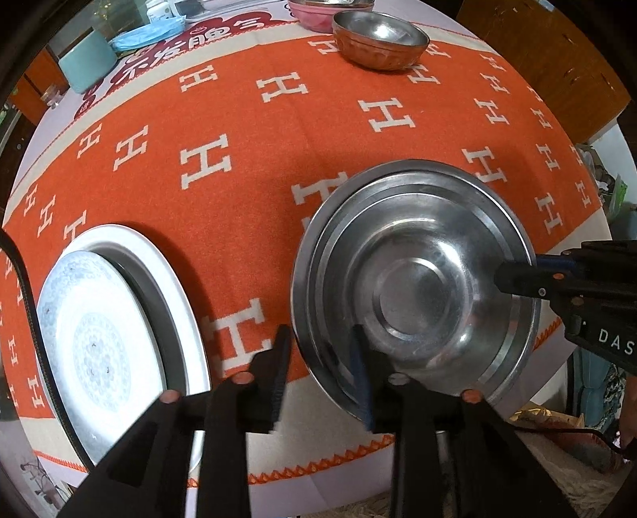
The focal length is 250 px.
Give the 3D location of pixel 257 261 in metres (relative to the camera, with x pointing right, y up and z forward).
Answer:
(-0.042, -0.002, 0.164)

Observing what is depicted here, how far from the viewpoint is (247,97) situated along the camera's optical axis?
202 millimetres

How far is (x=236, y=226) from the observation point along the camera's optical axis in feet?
0.556

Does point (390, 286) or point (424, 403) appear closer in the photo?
point (424, 403)

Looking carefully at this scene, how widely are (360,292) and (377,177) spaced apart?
0.069 meters

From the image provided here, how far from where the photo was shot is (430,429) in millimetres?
50

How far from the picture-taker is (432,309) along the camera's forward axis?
0.151 metres

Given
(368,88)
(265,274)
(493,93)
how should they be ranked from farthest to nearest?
(493,93)
(368,88)
(265,274)

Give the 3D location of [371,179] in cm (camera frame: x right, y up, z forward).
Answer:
(2.7, 4.2, 12.3)

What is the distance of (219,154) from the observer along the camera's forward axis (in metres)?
0.184

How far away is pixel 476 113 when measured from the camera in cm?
21.6

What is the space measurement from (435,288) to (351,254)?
0.065 meters

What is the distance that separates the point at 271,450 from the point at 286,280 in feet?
0.409

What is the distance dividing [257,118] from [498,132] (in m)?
0.279

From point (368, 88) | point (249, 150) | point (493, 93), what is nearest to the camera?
point (249, 150)

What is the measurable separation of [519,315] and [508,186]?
0.154 m

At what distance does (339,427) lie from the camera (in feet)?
0.458

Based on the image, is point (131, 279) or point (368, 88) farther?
point (368, 88)

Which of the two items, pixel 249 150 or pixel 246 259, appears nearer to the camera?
pixel 246 259

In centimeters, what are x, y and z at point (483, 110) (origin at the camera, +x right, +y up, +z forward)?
(21.0, 19.2, 21.9)

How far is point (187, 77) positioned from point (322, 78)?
0.561 feet

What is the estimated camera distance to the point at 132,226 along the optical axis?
16.7 centimetres

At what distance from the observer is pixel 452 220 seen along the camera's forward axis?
0.142 metres
